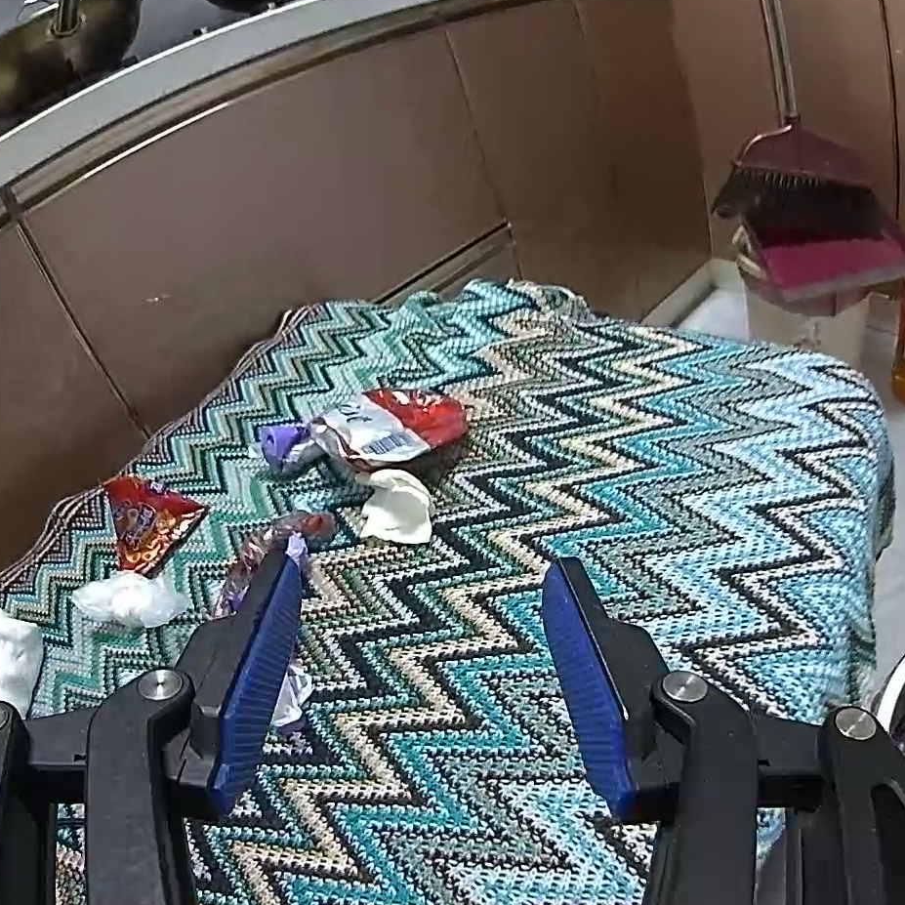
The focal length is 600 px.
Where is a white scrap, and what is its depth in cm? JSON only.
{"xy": [396, 506], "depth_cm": 36.4}
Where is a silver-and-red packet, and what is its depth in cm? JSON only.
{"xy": [393, 429], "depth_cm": 38.9}
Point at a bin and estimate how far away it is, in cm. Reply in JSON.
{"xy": [895, 704], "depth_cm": 31.8}
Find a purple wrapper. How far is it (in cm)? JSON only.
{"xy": [277, 447], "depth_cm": 42.7}
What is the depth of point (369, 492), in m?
0.400
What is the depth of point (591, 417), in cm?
38.2
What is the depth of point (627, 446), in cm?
35.2
